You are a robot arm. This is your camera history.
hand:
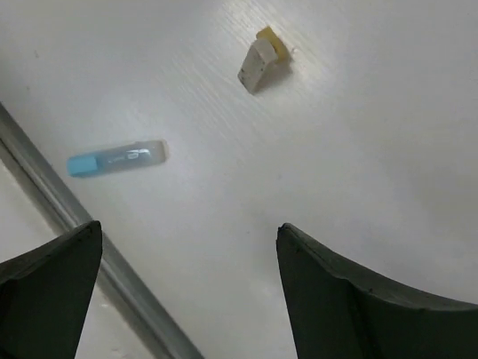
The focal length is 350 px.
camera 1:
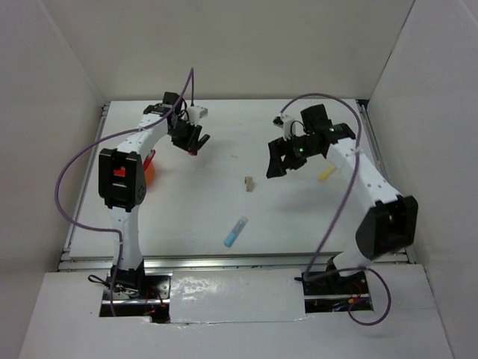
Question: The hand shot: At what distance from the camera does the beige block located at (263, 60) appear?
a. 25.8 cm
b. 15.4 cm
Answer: a

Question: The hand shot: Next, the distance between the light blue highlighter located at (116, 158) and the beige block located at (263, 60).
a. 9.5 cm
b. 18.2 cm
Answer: b

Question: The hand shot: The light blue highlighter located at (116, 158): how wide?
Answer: 2.4 cm

